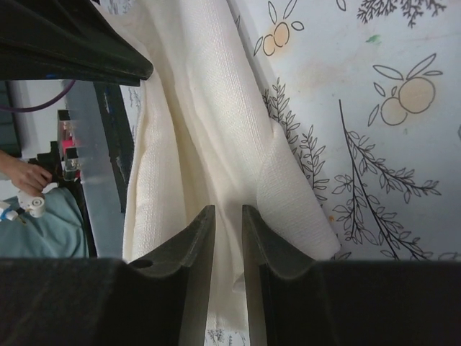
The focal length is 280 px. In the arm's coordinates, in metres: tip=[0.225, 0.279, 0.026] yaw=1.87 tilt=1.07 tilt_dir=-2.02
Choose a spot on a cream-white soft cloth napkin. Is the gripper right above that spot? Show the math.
Cream-white soft cloth napkin: at (210, 148)
Going straight down, the gripper lands at: (232, 211)
Error right in the picture ≈ -0.017 m
Error up in the picture ≈ 0.032 m
Picture right, in the arm's axes = (cos(yaw), sin(yaw)) = (cos(1.87), sin(1.87)) = (-0.295, 0.956)
Picture up, in the arm's axes = (-sin(yaw), cos(yaw)) = (-0.956, -0.295)
Move = error right × picture right + error up × picture up = -0.017 × (-0.295, 0.956) + 0.032 × (-0.956, -0.295) = (-0.026, -0.026) m
Target = tip + move = (0.225, 0.279) + (-0.026, -0.026) = (0.199, 0.253) m
Length of the move = √((-0.026)² + (-0.026)²) = 0.037 m
Lined up (within 0.02 m)? 0.037 ≥ 0.02, so no
